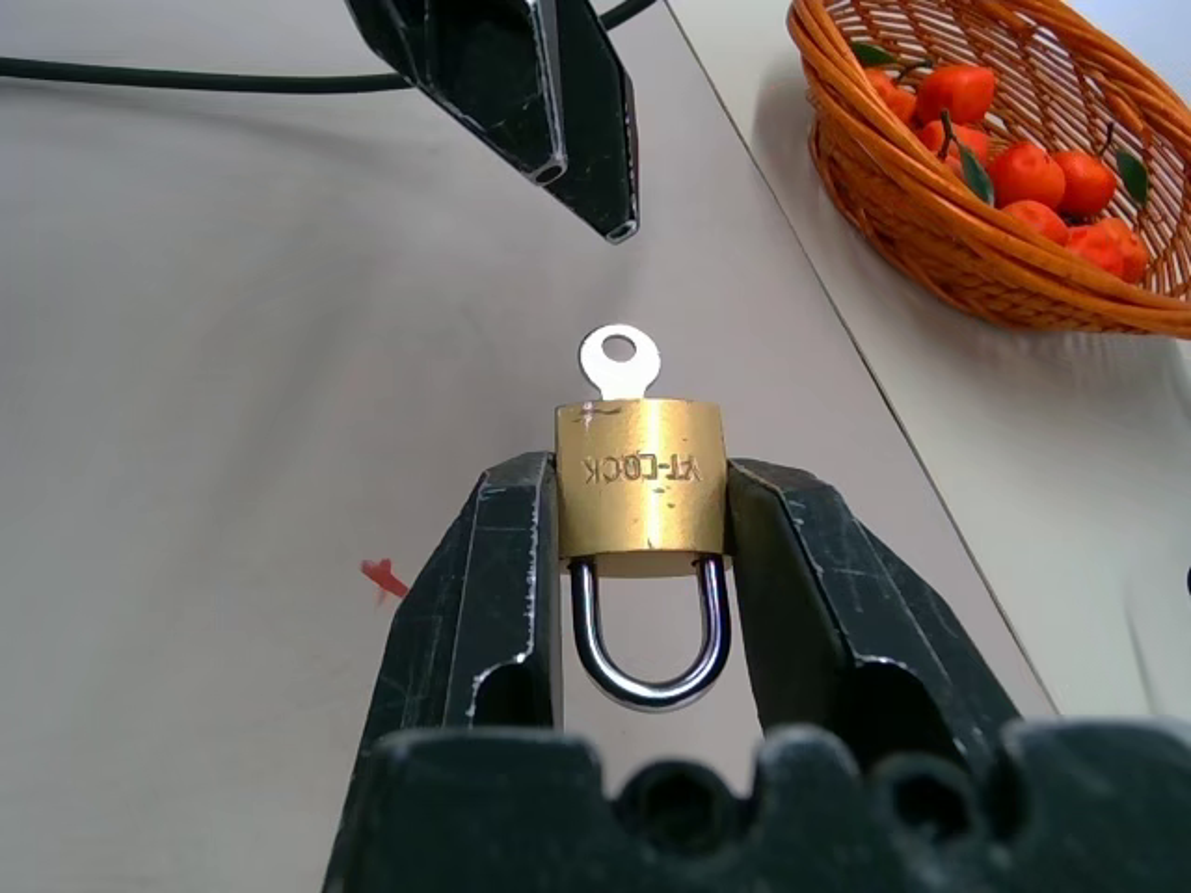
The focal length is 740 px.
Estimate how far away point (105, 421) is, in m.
0.18
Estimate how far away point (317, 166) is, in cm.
25.4
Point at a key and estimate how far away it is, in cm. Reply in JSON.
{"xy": [618, 359], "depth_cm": 11.6}
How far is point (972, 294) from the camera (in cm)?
34.2
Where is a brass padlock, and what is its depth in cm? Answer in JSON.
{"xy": [642, 479], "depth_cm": 9.6}
